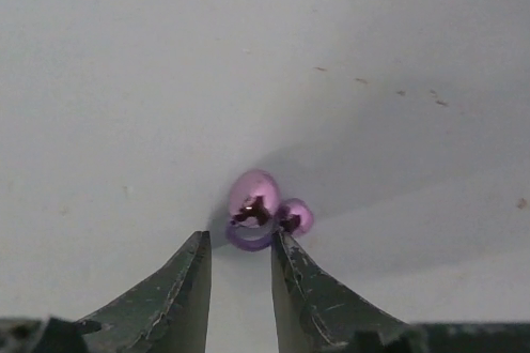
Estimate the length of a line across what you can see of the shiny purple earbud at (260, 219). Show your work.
Physical size: about 2.2 cm
Edge pixels: (238, 247), (279, 197)
Apparent size = sqrt((279 - 238)^2 + (247 - 197)^2) = 65 px
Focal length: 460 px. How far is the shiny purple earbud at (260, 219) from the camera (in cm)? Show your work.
Distance from the camera = focal length * physical size / apparent size = 460 * 2.2 / 65 = 15.6 cm
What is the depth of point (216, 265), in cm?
15.6
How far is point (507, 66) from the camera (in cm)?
16.2
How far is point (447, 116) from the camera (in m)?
0.161
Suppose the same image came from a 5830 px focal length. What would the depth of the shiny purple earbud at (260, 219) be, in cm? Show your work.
Distance from the camera = focal length * physical size / apparent size = 5830 * 2.2 / 65 = 197.3 cm
